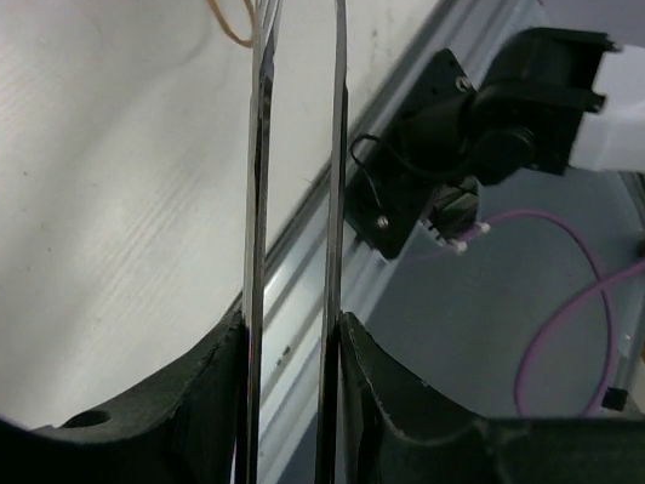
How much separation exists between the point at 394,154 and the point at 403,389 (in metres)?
0.30

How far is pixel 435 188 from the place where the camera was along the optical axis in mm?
403

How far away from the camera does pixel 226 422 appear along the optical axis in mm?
115

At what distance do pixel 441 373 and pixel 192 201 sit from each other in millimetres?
276

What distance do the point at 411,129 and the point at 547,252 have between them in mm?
292

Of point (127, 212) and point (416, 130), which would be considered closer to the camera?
point (127, 212)

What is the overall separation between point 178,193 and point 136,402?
0.22 m

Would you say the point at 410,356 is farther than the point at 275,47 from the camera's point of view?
Yes

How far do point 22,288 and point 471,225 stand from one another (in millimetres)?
360

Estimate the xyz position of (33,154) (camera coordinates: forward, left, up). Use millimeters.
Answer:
(237, 146, 44)

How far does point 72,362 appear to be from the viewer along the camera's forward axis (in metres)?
0.25

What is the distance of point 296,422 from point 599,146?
0.26 m

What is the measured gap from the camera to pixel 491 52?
1.591 feet

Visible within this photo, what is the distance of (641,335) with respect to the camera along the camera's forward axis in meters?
0.72

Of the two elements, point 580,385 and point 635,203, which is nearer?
point 580,385

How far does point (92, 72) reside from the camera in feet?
0.84

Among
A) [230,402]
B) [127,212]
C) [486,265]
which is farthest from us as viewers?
[486,265]

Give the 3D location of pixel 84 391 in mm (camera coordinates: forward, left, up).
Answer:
(249, 126, -79)

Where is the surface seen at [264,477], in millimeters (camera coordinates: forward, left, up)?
(311, 38, -155)

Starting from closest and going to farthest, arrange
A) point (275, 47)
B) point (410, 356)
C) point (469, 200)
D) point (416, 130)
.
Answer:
point (275, 47)
point (416, 130)
point (410, 356)
point (469, 200)

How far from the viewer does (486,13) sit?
0.49 metres

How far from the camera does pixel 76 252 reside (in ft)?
0.82

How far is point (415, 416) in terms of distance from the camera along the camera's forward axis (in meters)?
0.07
